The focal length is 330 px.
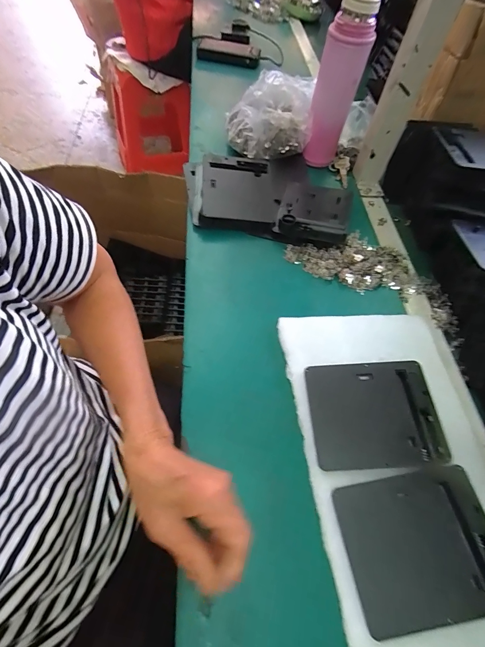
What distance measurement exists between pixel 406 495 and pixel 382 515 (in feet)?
0.104

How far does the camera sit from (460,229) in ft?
1.518

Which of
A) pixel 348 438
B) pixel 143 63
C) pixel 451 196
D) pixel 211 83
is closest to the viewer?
pixel 348 438

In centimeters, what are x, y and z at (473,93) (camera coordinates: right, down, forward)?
(39.0, -38.8, 55.2)

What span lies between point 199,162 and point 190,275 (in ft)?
0.725

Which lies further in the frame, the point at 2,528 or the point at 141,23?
the point at 141,23

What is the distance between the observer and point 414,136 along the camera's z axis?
0.552 meters

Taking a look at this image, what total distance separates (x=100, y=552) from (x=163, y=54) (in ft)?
4.714

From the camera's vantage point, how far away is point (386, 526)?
12.06 inches

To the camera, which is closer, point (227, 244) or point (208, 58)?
point (227, 244)

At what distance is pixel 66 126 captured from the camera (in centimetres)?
188.0

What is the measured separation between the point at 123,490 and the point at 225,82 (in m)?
0.913

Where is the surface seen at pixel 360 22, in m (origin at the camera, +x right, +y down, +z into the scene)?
(0.168, -0.426, 0.465)

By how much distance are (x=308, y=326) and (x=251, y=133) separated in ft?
1.221

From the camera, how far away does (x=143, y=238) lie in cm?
93.9

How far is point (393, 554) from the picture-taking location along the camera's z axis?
29.6cm

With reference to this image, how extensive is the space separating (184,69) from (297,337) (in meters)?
1.217

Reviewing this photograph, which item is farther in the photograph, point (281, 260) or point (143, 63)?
point (143, 63)

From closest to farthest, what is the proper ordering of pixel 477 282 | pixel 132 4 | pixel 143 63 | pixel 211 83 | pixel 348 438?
pixel 348 438
pixel 477 282
pixel 211 83
pixel 132 4
pixel 143 63

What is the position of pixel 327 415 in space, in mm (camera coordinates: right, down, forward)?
(93, 100, 358)

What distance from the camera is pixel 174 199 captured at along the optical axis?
813 mm

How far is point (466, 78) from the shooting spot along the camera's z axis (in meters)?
0.536

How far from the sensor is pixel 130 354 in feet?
1.085
